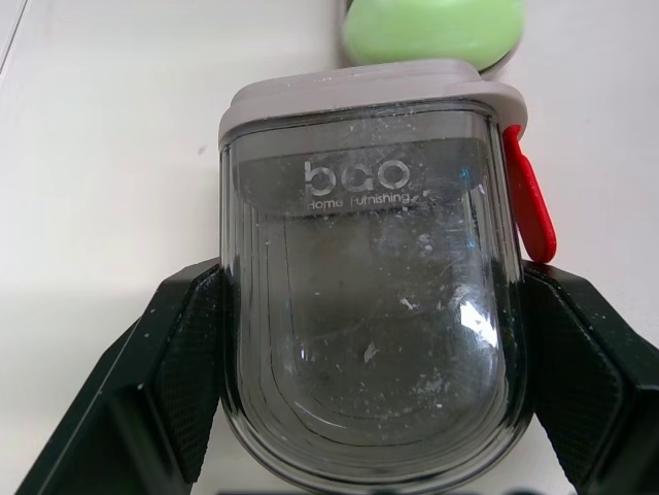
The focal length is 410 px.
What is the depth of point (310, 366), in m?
0.078
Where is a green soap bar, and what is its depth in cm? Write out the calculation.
Location: (477, 31)
Opposite edges: (343, 35), (520, 35)
Size in pixels = 520 − 343 = 177 px
Real size ≈ 4.9 cm
Distance = focal length × real size / size in pixels = 410 × 4.9 / 177 = 11.4 cm
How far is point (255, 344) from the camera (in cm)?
8.1
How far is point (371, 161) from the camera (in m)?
0.083
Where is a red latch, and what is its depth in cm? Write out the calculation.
Location: (529, 208)
Opposite edges: (504, 132), (547, 262)
Size in pixels = √((547 − 504)² + (262 − 132)²) = 137 px
Real size ≈ 3.1 cm
Distance = focal length × real size / size in pixels = 410 × 3.1 / 137 = 9.3 cm
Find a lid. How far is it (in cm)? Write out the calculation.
Location: (445, 77)
Opposite edges: (232, 101), (521, 94)
Size in pixels = √((521 − 232)² + (101 − 94)²) = 289 px
Real size ≈ 6.4 cm
Distance = focal length × real size / size in pixels = 410 × 6.4 / 289 = 9.1 cm
